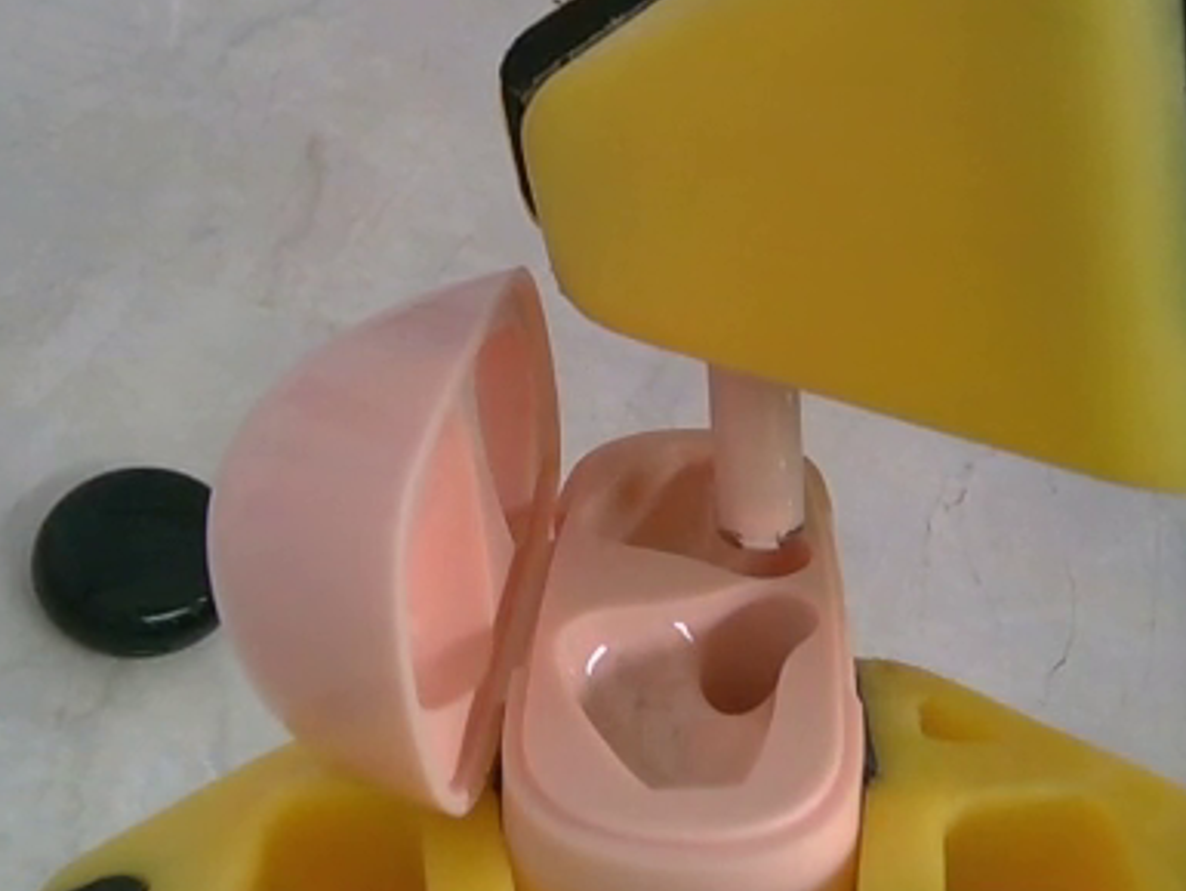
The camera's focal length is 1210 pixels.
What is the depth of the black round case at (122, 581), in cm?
30.2
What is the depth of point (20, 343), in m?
0.335
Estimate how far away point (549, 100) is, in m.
0.069
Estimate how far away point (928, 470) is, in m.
0.495
